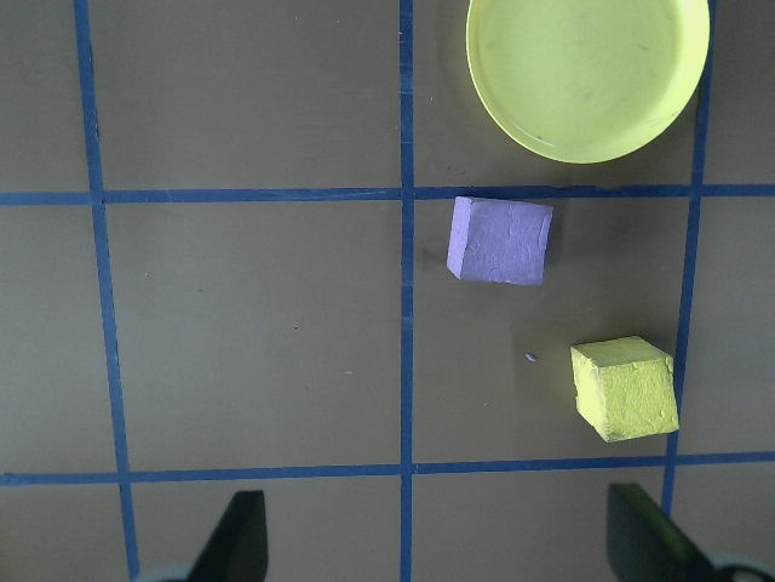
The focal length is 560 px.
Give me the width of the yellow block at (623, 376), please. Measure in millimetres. 76 millimetres
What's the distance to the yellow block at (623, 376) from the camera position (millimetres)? 421 millimetres
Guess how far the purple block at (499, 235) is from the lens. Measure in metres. 0.399 metres
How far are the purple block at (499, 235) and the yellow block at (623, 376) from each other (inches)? 5.7 inches
